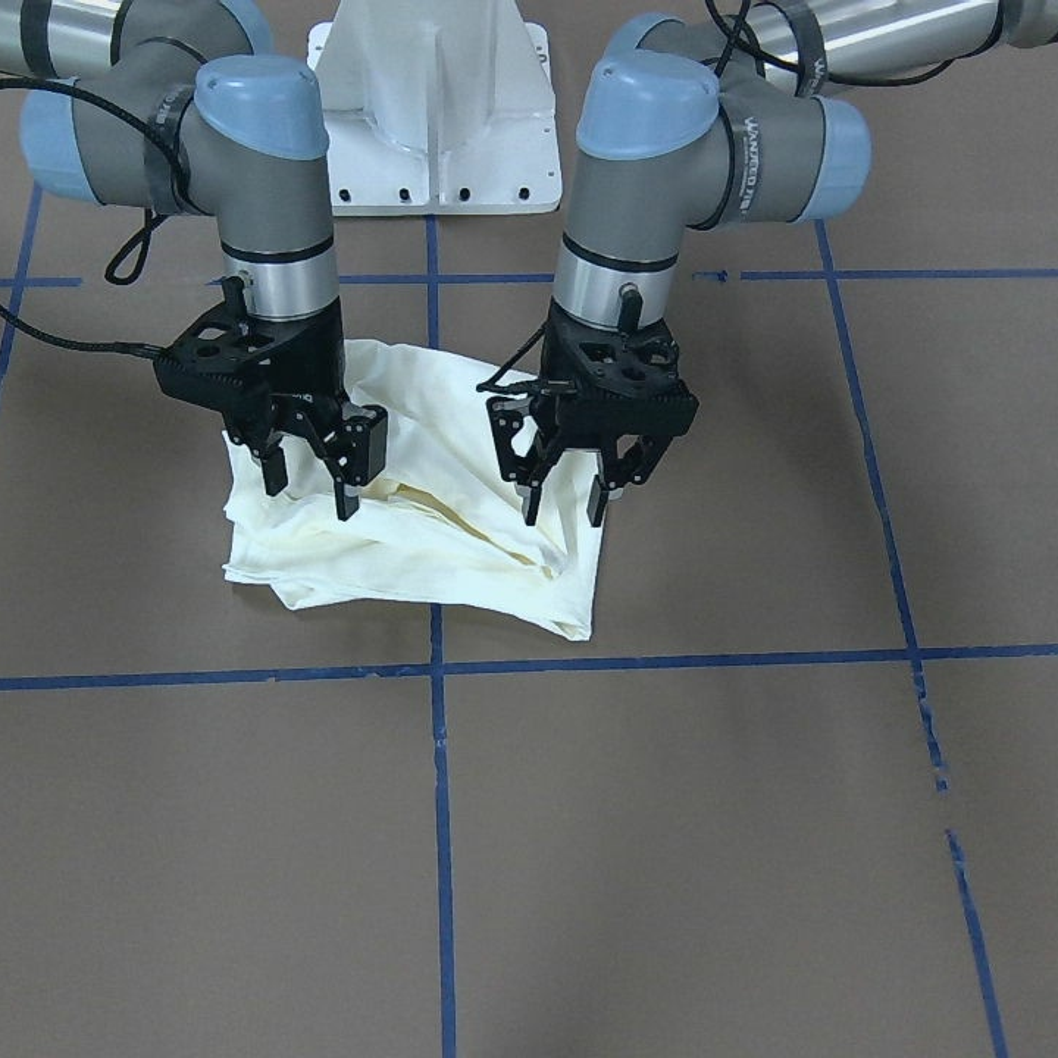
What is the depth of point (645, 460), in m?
0.747
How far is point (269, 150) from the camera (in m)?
0.609
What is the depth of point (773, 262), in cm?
102.3
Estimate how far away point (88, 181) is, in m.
0.643
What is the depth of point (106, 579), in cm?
84.9
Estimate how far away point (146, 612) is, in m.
0.846
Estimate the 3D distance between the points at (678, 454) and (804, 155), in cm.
34.8
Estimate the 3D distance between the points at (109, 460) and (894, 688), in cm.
70.4
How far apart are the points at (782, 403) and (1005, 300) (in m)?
0.270
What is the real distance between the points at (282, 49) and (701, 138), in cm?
71.9
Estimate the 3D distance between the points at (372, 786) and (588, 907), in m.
0.189
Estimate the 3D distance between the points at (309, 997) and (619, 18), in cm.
105.7
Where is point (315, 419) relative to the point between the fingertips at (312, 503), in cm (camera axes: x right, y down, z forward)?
1.6, -5.9, -7.4
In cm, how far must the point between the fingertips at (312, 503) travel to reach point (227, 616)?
12.2
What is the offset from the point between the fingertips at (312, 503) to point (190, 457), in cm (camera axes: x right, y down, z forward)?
-12.4, -4.3, 7.9
